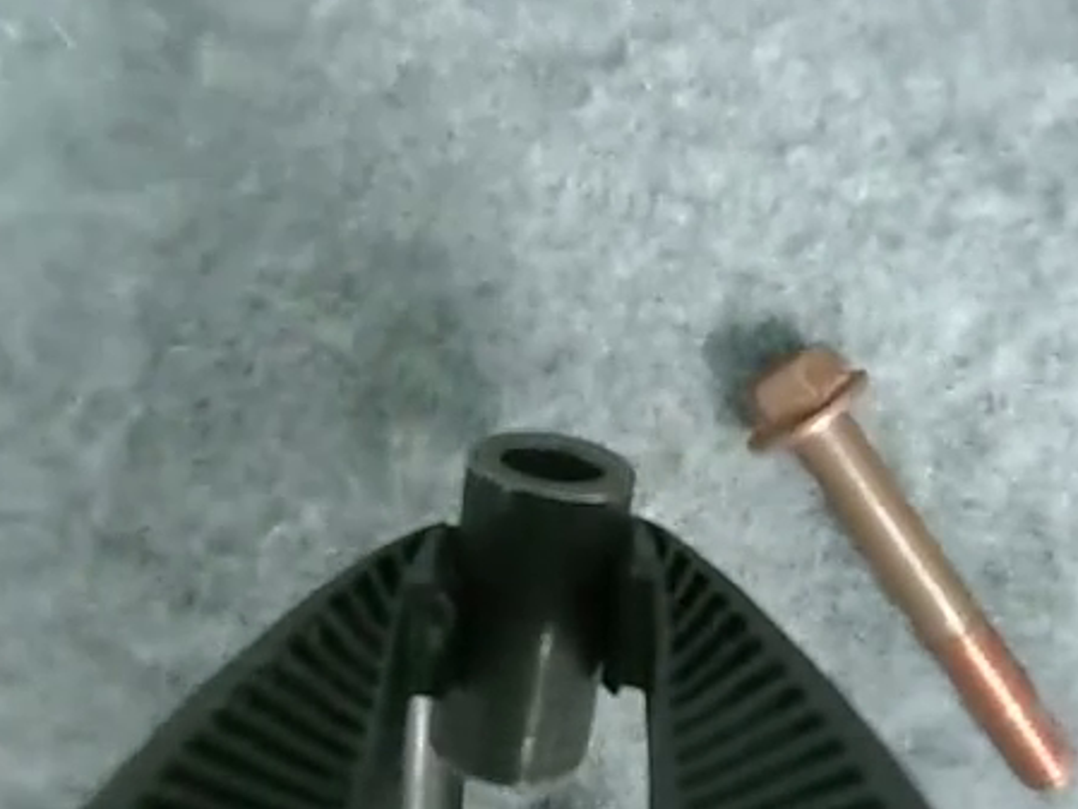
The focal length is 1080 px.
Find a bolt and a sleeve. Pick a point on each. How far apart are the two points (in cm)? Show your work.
Bolt: pixel (920, 577), depth ≈ 15.8 cm
Sleeve: pixel (541, 627), depth ≈ 11.2 cm
Gap across the image ≈ 5.3 cm
Depth gap = 15.8 - 11.2 = 4.6 cm
Straight-line distance = √(gap across the image² + depth gap²) = √(5.3² + 4.6²) = 7.0 cm
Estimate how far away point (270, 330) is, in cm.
18.6
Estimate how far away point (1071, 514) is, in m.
0.161
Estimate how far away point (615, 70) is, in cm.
17.1
